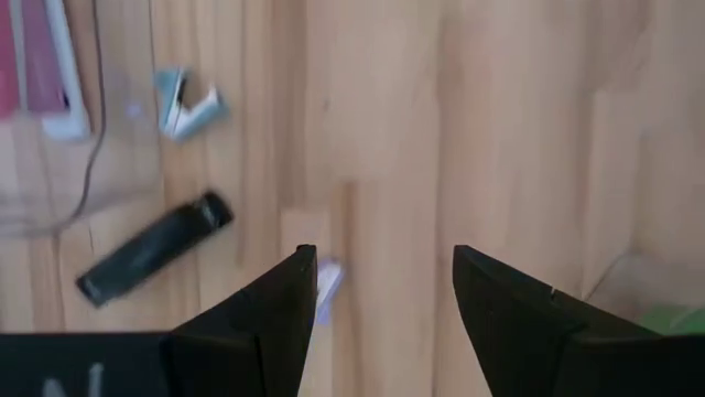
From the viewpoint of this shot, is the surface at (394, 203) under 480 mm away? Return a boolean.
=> True
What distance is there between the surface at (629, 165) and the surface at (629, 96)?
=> Around 62 mm
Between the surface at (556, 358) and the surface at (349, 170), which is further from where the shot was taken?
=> The surface at (349, 170)
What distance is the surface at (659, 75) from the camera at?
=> Around 314 mm
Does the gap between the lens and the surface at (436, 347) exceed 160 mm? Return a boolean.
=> True
